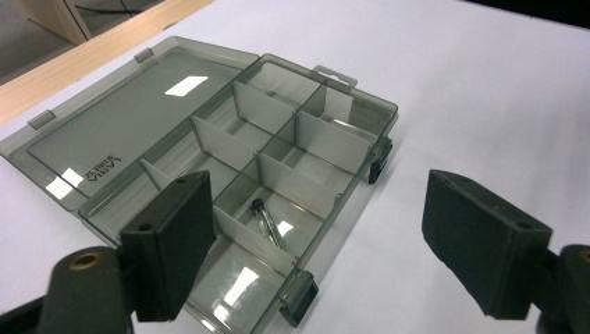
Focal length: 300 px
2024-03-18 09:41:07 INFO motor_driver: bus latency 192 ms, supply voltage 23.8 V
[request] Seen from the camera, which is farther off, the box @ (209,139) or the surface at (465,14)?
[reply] The surface at (465,14).
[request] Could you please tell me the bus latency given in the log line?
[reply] 192 ms
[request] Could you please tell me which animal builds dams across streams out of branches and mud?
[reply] Beavers build dams across streams using branches and mud.
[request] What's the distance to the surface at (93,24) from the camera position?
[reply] 151.1 centimeters.
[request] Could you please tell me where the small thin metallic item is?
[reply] In a compartment of the case
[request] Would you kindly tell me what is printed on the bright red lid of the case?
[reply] The lid isn't red but a see-through grey, and it has some small dark lettering on it.
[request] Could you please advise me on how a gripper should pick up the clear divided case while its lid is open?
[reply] Grip it gently by a side wall and keep it level, so the open lid doesn't swing and nothing spills out.
